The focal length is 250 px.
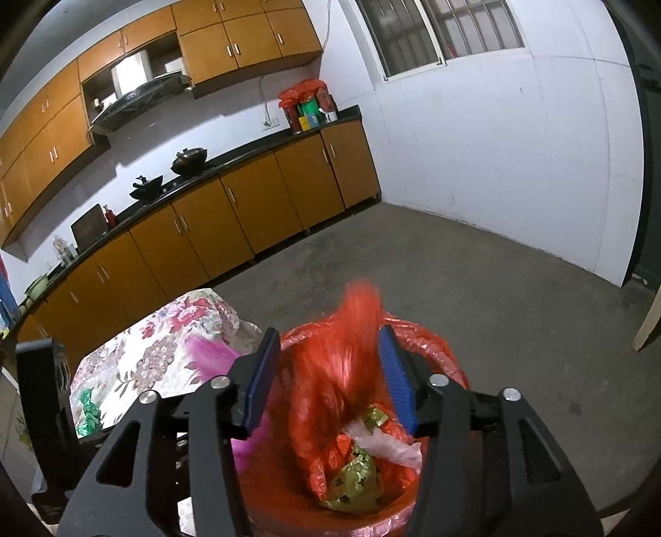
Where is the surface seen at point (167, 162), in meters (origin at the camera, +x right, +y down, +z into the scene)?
(-1.397, -0.907, 1.734)

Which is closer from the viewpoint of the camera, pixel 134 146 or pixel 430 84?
pixel 430 84

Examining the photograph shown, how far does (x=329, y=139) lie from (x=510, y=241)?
4.665 feet

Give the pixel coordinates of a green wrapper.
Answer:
(88, 413)

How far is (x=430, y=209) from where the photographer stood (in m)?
1.662

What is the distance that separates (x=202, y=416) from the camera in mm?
57

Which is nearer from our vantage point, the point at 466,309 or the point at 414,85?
the point at 466,309

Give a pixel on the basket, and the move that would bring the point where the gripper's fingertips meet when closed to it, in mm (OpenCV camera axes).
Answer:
[433, 343], offset (118, 49, 137)

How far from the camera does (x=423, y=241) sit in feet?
4.632

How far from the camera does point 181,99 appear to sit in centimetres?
157.8

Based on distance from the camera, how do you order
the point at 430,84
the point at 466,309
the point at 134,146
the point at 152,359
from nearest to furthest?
the point at 152,359
the point at 466,309
the point at 430,84
the point at 134,146

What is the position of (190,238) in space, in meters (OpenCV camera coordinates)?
(-0.966, -0.203, 1.572)

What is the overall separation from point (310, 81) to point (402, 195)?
1.345m

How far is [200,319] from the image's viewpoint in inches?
18.61

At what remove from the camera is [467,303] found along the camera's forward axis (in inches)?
36.16

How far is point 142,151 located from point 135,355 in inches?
80.94

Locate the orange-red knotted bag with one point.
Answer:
[330,384]

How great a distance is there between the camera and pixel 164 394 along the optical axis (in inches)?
12.00

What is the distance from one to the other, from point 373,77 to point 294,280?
4.984 ft

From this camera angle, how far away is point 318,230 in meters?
2.021
